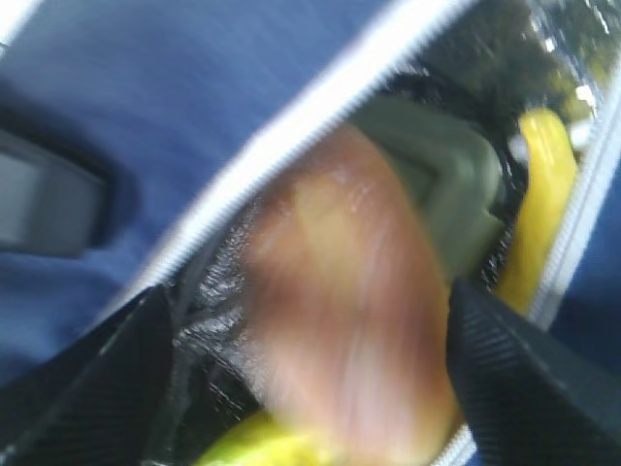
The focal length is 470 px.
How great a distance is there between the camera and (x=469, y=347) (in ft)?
0.35

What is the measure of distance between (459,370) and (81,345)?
0.08 meters

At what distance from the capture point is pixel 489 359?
0.317ft

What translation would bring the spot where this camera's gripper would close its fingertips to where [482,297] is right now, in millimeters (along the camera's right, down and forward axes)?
(39, -7, -16)

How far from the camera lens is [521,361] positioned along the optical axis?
84mm

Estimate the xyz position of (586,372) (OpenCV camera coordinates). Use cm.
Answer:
(4.5, 2.6, 7.9)

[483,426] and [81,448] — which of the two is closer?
[81,448]

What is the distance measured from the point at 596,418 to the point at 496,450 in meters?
0.04

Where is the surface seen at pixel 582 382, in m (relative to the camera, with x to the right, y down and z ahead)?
(0.043, 0.026, 0.076)

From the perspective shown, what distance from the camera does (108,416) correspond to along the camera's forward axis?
0.09 metres

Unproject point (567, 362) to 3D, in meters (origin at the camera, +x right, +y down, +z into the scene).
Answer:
(0.043, 0.025, 0.082)

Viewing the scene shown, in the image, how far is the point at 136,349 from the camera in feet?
0.32

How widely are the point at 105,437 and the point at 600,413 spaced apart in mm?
79

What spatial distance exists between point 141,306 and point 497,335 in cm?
7.3

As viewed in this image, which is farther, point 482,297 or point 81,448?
point 482,297

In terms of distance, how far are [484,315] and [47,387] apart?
81 mm

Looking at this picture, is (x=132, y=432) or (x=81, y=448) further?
(x=132, y=432)

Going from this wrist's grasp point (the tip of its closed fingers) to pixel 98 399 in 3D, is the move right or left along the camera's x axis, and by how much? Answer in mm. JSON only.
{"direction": "left", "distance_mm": 35}

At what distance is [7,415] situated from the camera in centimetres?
6.7

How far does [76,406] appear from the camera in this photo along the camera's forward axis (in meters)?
0.07

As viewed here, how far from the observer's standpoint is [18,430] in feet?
0.21

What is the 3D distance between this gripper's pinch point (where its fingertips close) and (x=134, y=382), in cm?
4.3

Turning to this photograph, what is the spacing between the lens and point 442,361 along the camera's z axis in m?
0.12
